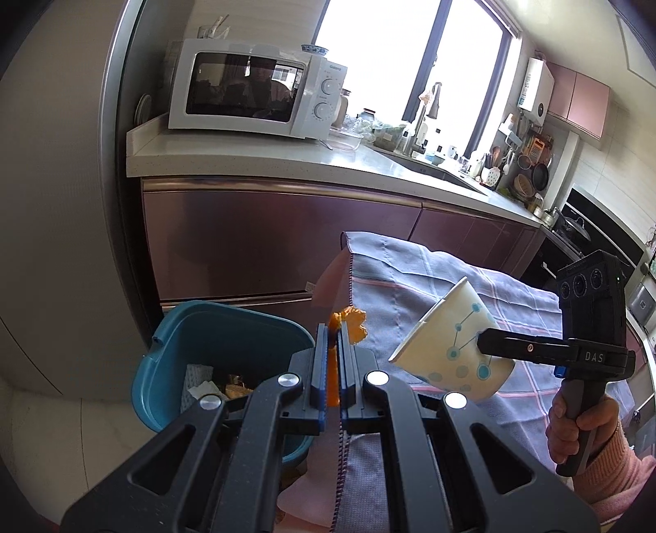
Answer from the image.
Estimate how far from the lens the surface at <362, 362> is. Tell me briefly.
The surface at <362, 362> lies at roughly 9.5 centimetres from the camera.
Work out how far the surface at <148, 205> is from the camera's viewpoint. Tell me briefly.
Measured from the camera, the surface at <148, 205> is 38.3 centimetres away.
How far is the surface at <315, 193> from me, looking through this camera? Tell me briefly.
In camera coordinates, the surface at <315, 193> has a depth of 52.6 centimetres.
